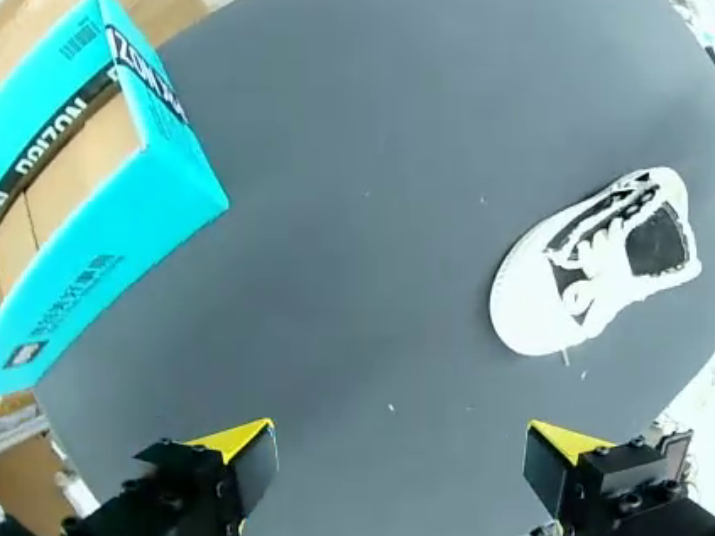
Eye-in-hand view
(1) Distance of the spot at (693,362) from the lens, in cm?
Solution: 29.1 cm.
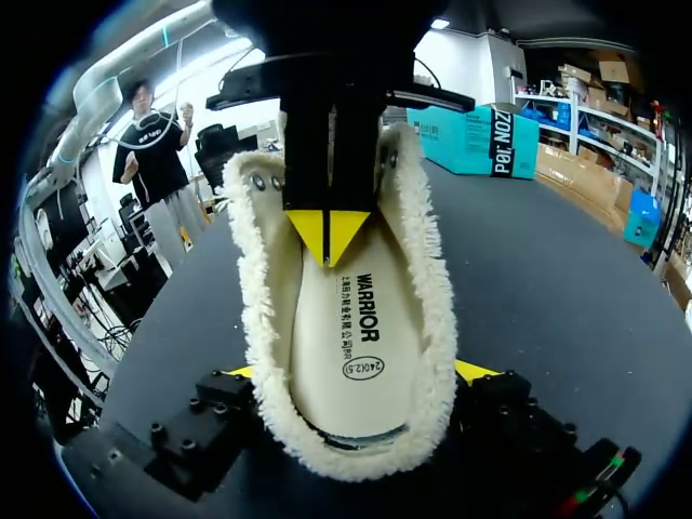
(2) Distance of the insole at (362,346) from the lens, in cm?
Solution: 9.1 cm.
